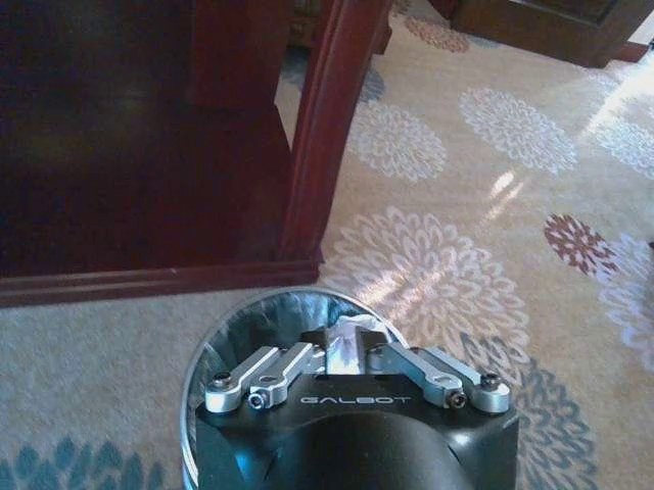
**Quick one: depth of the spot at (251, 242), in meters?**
about 0.672 meters

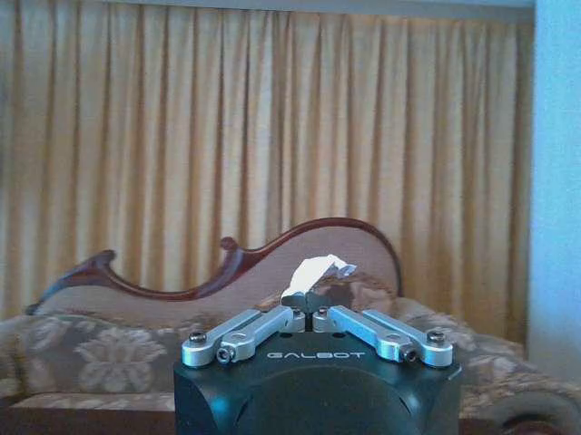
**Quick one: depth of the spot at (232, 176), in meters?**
about 2.126 meters

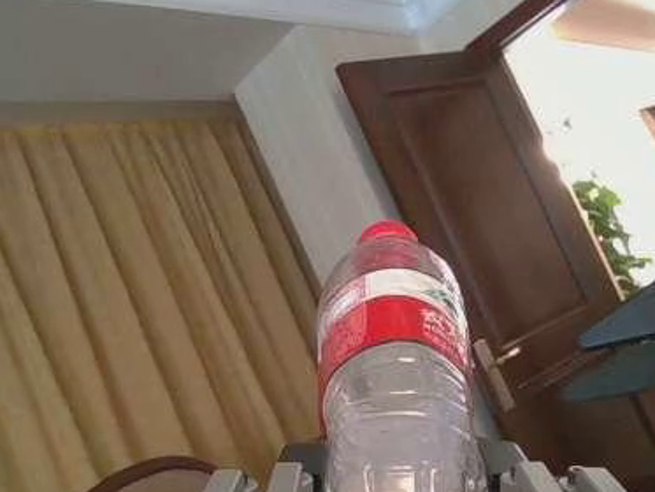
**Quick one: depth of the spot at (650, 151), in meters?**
about 2.883 meters

